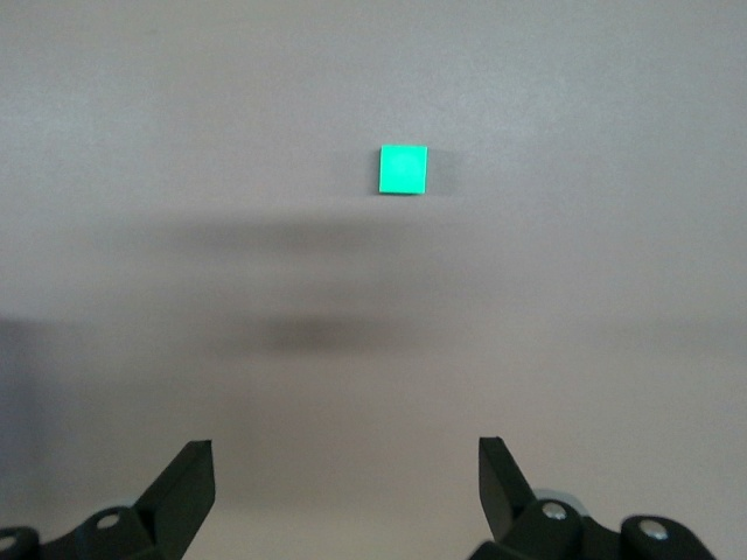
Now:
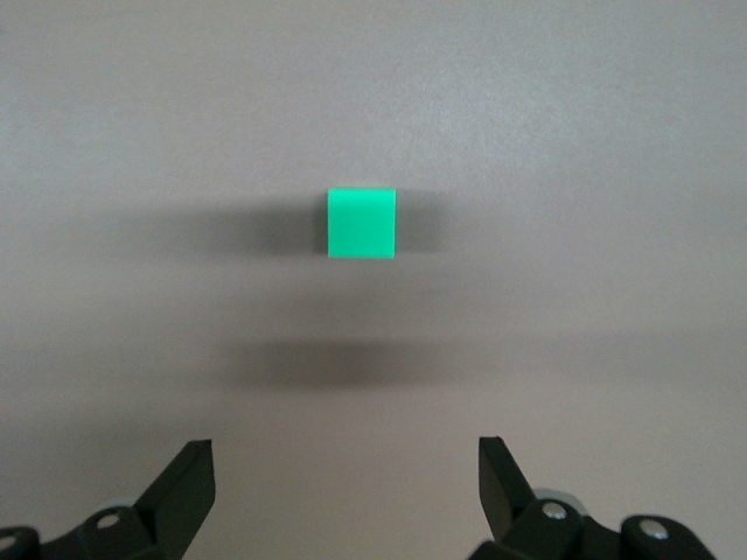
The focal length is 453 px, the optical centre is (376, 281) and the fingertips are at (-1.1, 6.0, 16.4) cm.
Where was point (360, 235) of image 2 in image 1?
[402, 178]
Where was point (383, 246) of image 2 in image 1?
[417, 186]
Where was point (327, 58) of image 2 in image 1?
[380, 55]
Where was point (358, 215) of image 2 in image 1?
[401, 164]
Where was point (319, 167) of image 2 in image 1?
[371, 132]
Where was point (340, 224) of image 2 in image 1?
[388, 170]
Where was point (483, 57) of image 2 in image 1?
[490, 57]
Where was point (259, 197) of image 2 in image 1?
[330, 151]
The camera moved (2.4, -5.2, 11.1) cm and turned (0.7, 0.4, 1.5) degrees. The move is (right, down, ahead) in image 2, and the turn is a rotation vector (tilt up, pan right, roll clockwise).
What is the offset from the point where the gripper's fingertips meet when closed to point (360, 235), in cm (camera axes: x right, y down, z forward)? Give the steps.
Match in image 1: (402, 178)
Lens distortion: small
Corrected for the turn = (402, 178) rotated by (-0.7, -0.4, -1.5) degrees = (396, 183)
Parallax in y = 183 − 235 = -52 px
Pixels from centre = 183 − 281 = -98 px
Depth = (focal length × move down − pixels from centre × move ahead) ÷ parallax = (453 × (-5.2) − (-98) × 11.1) ÷ (-52) = (-2355.6 − (-1087.8)) ÷ (-52) = -1267.8 ÷ (-52) = 24.4 cm
Right of the camera = (x − centre x) × depth ÷ focal length = (360 − 376) × 24.4 ÷ 453 = -0.9 cm
Down from the camera = (y − centre y) × depth ÷ focal length = (235 − 281) × 24.4 ÷ 453 = -2.5 cm
Offset = (right, down, depth) − fingertips = (-0.9, -2.5, 24.4) − (-1.1, 6.0, 16.4) = (0.2, -8.5, 8.0) cm
Would the fingertips close on that exact spot? no
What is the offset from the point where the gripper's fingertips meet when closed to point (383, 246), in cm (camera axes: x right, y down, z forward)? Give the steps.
Match in image 1: (417, 186)
Lens distortion: small
Corrected for the turn = (417, 186) rotated by (-0.7, -0.4, -1.5) degrees = (411, 191)
Parallax in y = 191 − 246 = -55 px
Pixels from centre = 191 − 281 = -90 px
Depth = (focal length × move down − pixels from centre × move ahead) ÷ parallax = (453 × (-5.2) − (-90) × 11.1) ÷ (-55) = (-2355.6 − (-999)) ÷ (-55) = -1356.6 ÷ (-55) = 24.7 cm
Right of the camera = (x − centre x) × depth ÷ focal length = (383 − 376) × 24.7 ÷ 453 = 0.4 cm
Down from the camera = (y − centre y) × depth ÷ focal length = (246 − 281) × 24.7 ÷ 453 = -1.9 cm
Offset = (right, down, depth) − fingertips = (0.4, -1.9, 24.7) − (-1.1, 6.0, 16.4) = (1.5, -7.9, 8.3) cm
Would the fingertips close on that exact spot? no
